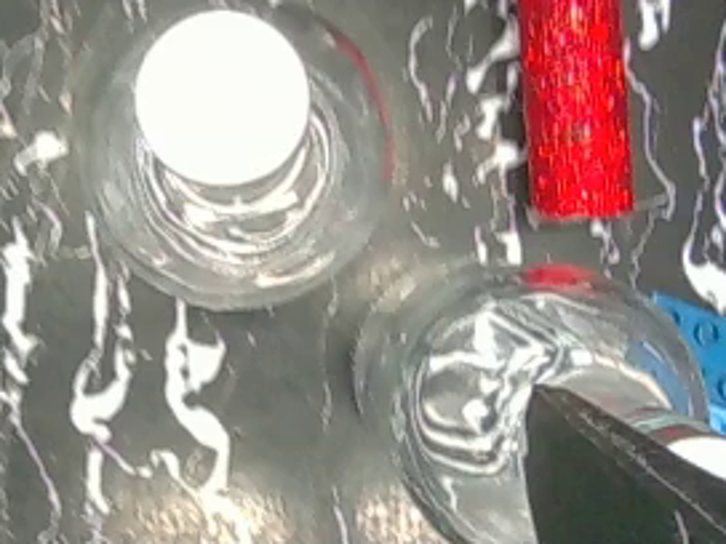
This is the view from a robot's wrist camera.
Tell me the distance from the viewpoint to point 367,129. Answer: Along the camera's viewing axis, point 367,129 is 29.7 centimetres out.
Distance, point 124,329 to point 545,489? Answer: The real-world distance between point 124,329 and point 545,489 is approximately 31.3 centimetres.
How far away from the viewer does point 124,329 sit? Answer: The z-distance from the camera to point 124,329 is 42.8 centimetres.
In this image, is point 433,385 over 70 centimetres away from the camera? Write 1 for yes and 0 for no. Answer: 0
